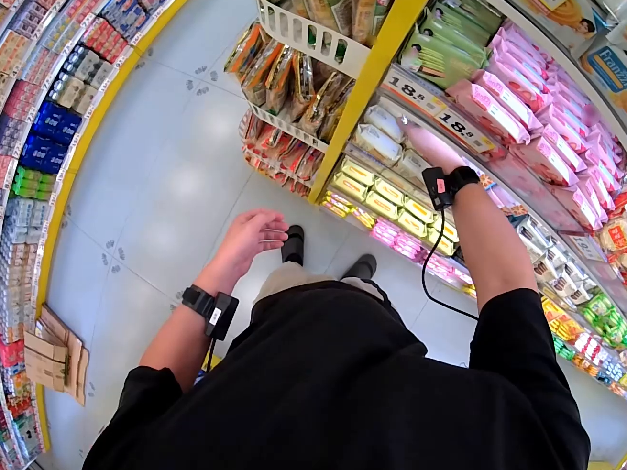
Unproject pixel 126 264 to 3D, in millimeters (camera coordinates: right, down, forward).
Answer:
(-1245, 178, 1658)

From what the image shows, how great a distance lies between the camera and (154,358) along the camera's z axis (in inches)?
14.32

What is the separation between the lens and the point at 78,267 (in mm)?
1619

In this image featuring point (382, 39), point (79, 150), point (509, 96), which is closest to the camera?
point (509, 96)

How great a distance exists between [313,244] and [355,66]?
48.22 inches

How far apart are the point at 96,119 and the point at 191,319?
6.164ft

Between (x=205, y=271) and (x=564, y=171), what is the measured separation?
0.561 m

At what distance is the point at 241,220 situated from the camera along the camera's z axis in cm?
50.3

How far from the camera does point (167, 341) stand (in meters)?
0.380

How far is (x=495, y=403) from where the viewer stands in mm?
180

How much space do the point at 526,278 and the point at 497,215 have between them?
108 millimetres

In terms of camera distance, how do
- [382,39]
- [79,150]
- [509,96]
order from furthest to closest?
[79,150]
[382,39]
[509,96]

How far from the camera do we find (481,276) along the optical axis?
38.2 cm

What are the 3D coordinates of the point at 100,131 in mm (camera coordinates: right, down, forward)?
(-1503, -734, 1559)

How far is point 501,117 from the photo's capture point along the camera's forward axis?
288 millimetres

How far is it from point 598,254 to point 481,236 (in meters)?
0.284

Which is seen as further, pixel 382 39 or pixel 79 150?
pixel 79 150

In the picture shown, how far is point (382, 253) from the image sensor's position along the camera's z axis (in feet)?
5.178

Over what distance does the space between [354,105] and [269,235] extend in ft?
0.941

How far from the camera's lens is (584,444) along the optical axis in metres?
0.117

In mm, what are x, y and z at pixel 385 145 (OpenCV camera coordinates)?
(140, -180, 555)
